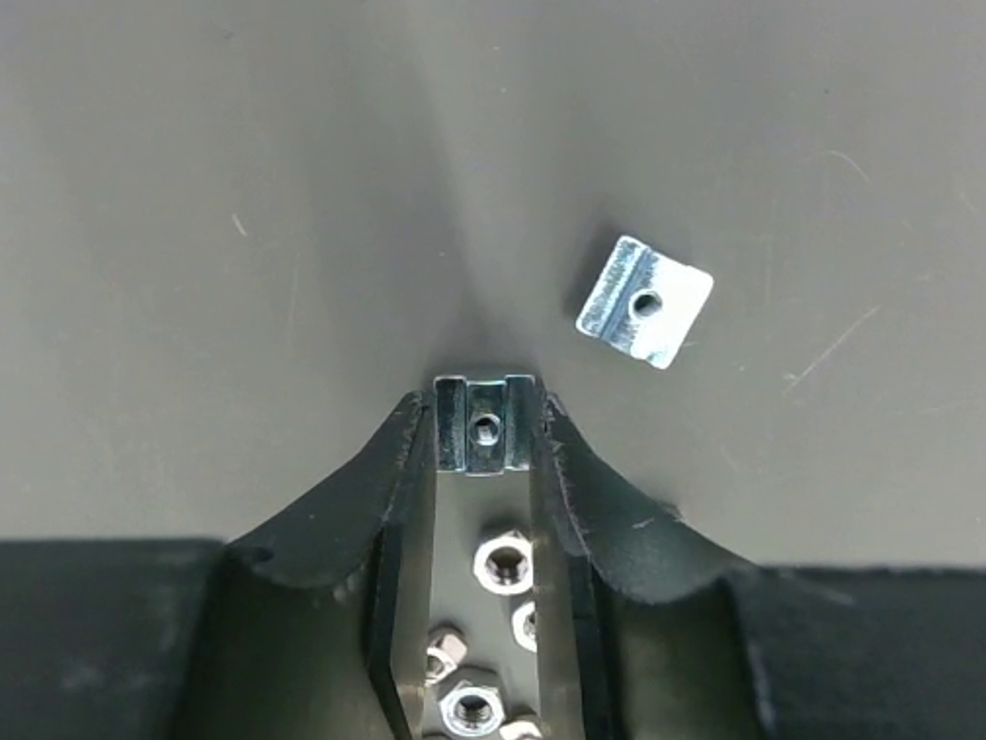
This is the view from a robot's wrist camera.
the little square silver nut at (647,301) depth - 14.1 centimeters
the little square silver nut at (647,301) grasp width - 1.9 centimeters
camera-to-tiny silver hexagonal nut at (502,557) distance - 15.9 centimeters
